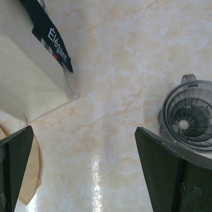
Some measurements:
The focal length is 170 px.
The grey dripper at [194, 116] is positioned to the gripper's right.
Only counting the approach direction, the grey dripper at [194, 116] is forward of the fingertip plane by 99 millimetres.
